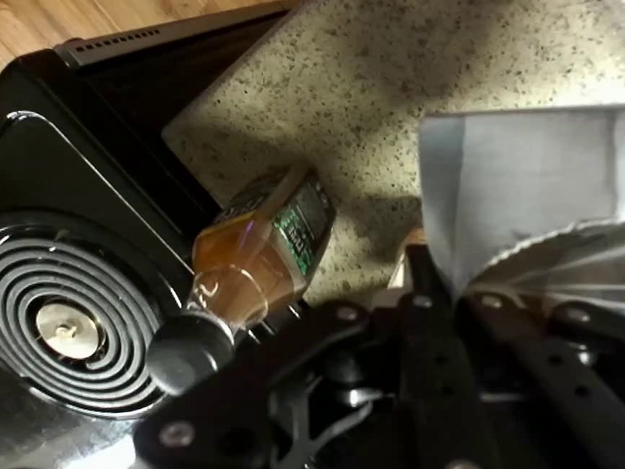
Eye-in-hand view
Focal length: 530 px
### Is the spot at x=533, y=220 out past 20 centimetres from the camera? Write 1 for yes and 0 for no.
0

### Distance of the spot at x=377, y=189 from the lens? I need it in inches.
roughly 16.7 inches

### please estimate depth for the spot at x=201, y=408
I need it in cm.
roughly 9.3 centimetres

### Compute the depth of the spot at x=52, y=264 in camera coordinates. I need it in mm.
roughly 454 millimetres

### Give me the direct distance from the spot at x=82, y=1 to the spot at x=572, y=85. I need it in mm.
roughly 1310 millimetres

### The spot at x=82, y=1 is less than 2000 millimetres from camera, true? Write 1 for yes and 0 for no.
1

